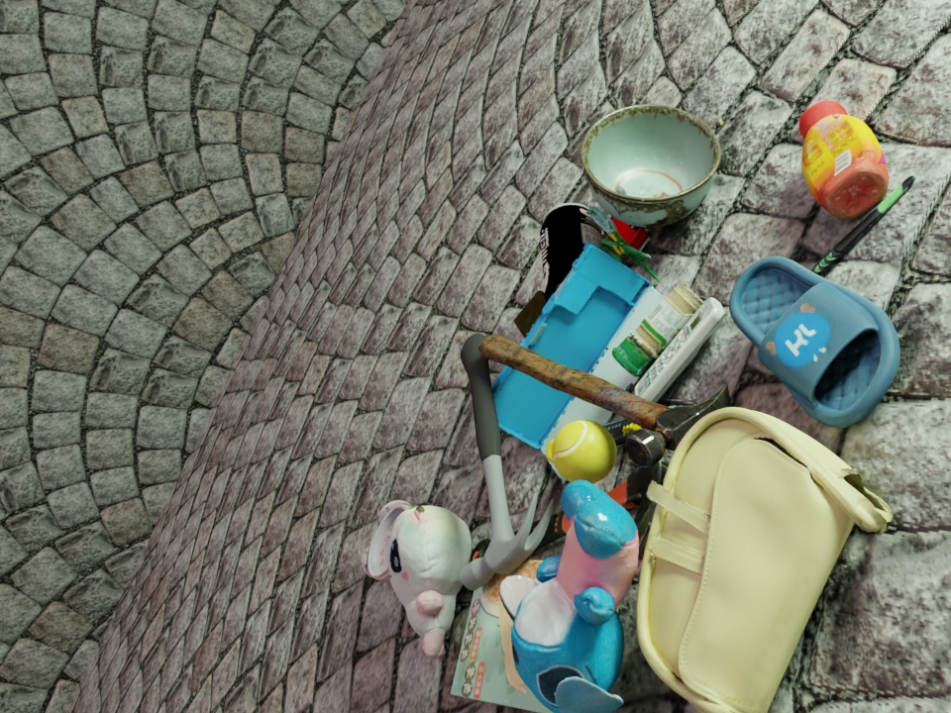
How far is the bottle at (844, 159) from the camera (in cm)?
86.2
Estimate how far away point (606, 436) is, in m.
0.962
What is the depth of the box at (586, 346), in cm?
104.3
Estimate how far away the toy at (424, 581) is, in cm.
109.0
